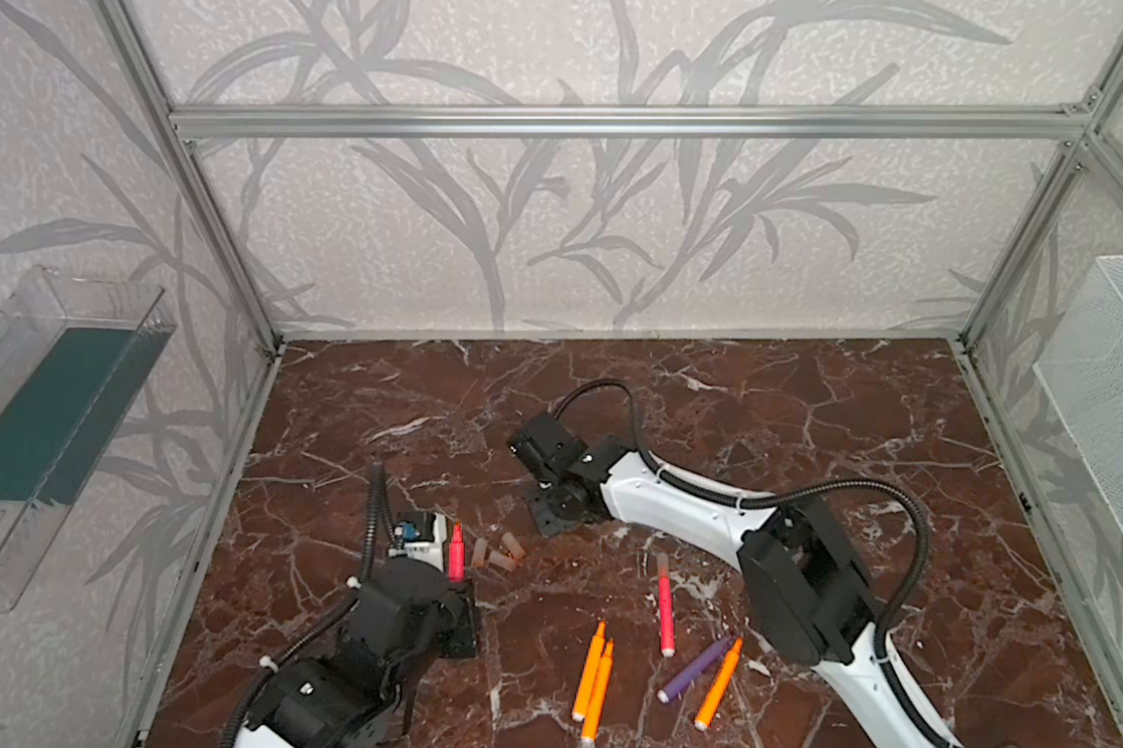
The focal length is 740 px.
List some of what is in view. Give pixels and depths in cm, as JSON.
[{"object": "horizontal aluminium crossbar", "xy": [1022, 123], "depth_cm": 96.8}, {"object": "orange pen", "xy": [711, 703], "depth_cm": 84.9}]
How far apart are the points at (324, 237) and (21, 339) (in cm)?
46.1
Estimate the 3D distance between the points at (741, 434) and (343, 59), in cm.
74.2
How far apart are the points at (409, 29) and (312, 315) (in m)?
0.529
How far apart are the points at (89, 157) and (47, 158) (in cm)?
7.2
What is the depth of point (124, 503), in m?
0.911
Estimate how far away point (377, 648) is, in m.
0.584
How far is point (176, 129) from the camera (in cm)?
95.1
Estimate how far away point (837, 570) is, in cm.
63.0
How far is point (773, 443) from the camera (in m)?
1.111
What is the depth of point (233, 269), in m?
1.125
